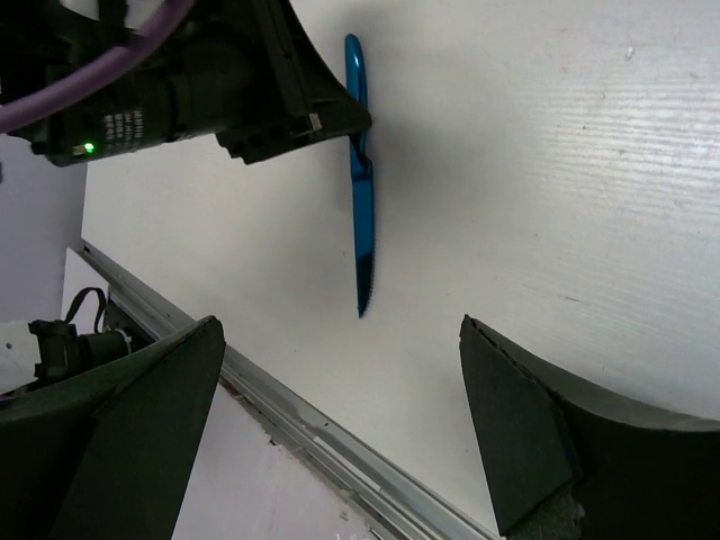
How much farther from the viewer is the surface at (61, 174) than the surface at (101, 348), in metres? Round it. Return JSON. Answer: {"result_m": 0.18}
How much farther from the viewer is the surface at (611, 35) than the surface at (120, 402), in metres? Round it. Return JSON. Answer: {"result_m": 0.14}
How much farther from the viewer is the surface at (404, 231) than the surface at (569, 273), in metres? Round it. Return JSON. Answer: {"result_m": 0.07}
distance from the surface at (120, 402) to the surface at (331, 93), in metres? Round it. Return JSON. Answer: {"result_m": 0.26}
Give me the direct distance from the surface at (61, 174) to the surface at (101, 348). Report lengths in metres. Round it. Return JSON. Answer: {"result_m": 0.36}
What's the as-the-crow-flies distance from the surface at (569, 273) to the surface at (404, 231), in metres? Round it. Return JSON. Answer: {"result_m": 0.11}
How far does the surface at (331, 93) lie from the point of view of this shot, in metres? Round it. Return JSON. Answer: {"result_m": 0.29}
